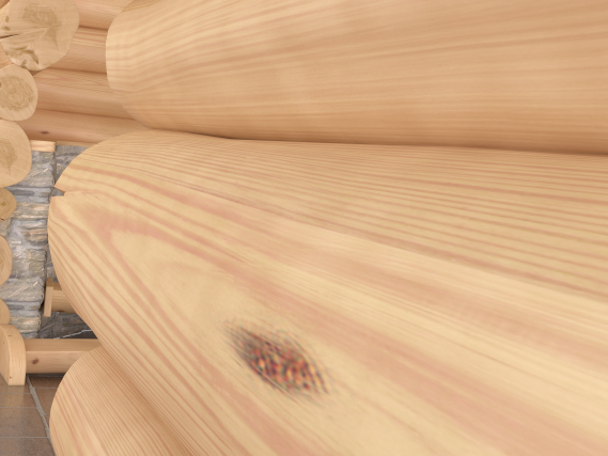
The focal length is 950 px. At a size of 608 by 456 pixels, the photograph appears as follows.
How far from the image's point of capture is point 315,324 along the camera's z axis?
2.30ft

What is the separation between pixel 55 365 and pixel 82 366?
424cm

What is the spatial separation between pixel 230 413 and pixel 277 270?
0.13m

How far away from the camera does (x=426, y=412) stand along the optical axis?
1.78 feet

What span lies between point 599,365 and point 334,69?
0.62 meters

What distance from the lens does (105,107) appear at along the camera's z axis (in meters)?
7.49

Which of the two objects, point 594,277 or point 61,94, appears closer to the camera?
point 594,277

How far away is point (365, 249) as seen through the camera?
706 mm

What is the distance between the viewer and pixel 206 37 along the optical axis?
137 cm

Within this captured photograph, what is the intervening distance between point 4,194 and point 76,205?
4680 millimetres

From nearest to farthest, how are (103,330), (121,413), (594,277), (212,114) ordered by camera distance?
(594,277)
(103,330)
(212,114)
(121,413)

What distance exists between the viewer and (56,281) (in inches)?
278

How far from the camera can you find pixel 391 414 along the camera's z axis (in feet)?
1.87

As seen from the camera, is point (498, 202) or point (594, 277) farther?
point (498, 202)

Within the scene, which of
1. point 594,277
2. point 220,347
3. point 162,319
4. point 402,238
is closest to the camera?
point 594,277

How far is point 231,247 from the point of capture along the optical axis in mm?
925

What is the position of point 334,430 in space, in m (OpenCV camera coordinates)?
(0.02, 0.13, 0.62)

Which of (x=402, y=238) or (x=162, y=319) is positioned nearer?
(x=402, y=238)

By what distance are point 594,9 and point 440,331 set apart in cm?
23

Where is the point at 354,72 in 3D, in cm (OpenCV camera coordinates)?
(5, -16, 98)

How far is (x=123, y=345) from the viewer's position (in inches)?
48.9

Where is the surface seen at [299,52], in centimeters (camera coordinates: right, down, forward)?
(0, -20, 107)

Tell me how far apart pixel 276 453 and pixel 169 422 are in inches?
16.9
